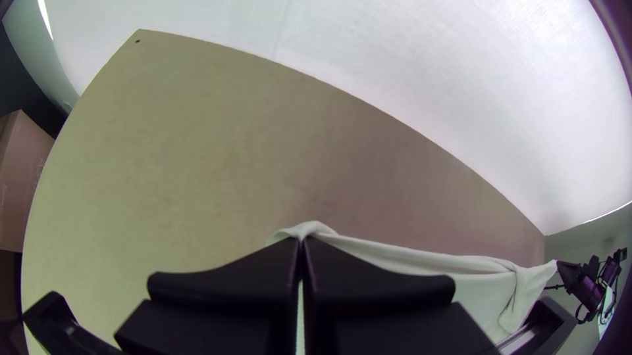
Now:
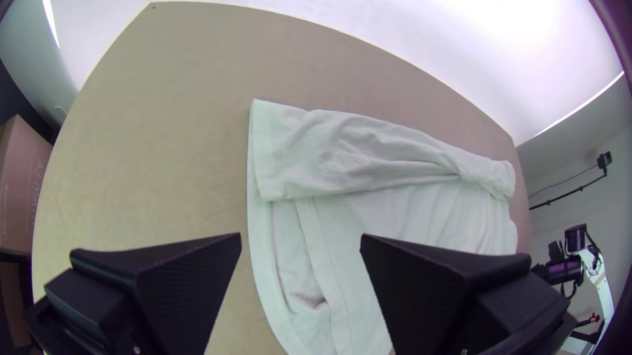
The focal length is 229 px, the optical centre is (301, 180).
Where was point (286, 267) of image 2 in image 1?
out of view
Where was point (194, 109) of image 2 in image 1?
hidden
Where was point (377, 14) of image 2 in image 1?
[463, 108]
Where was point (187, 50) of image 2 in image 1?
[159, 161]
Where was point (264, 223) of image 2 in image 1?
out of view
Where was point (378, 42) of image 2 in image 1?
[449, 142]
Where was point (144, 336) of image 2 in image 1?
on the gripper
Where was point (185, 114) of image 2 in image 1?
hidden
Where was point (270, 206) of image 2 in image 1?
out of view
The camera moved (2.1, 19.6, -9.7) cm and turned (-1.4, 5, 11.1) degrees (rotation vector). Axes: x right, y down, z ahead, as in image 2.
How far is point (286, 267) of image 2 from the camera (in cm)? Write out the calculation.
Match in image 1: out of view, so can't triangulate
Estimated depth ≈ 21.8 cm
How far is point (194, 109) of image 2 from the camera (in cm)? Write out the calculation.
Match in image 1: hidden, so can't triangulate
Estimated depth ≈ 24.1 cm
